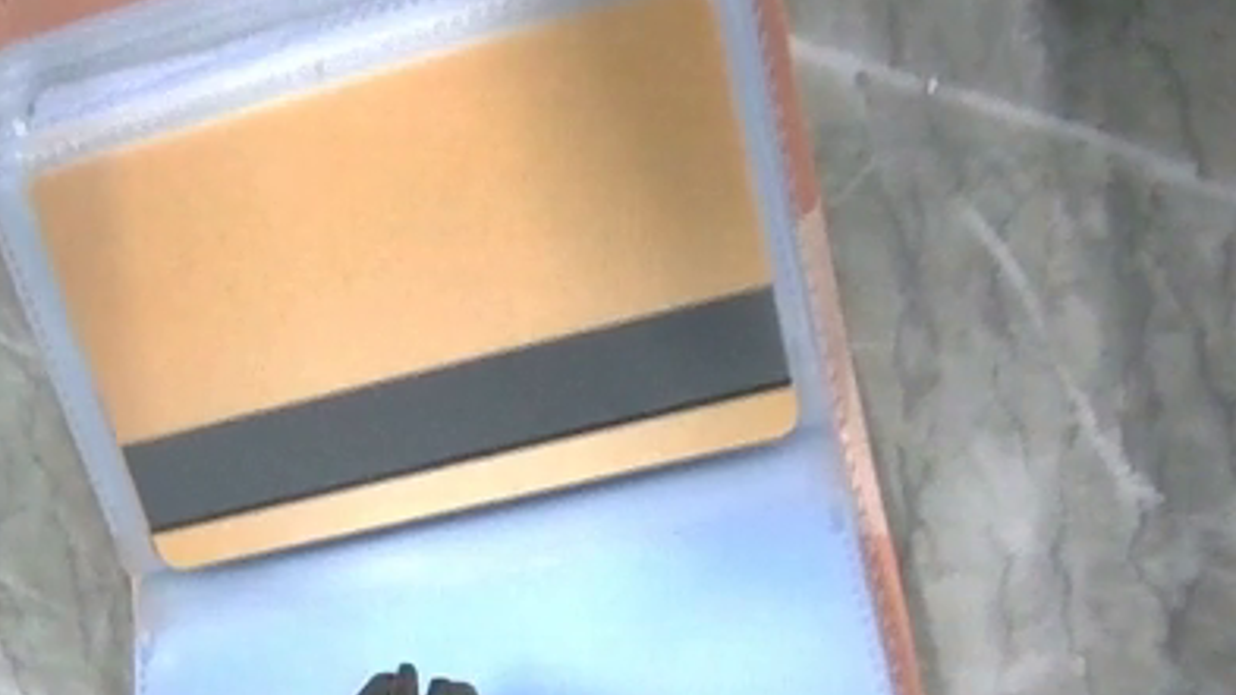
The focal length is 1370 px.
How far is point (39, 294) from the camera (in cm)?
17.3
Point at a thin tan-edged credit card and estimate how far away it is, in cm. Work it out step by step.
Pixel: (419, 303)
Edges: (94, 383), (759, 201)
Size in pixels = sqrt((759 - 94)**2 + (383 - 201)**2) = 689 px
Actual size ~ 8.6 cm
Distance from the camera = focal length * actual size / size in pixels = 1370 * 8.6 / 689 = 17.1 cm
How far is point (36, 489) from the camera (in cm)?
20.3
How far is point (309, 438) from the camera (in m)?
0.175
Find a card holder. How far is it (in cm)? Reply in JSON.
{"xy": [400, 183], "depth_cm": 16.3}
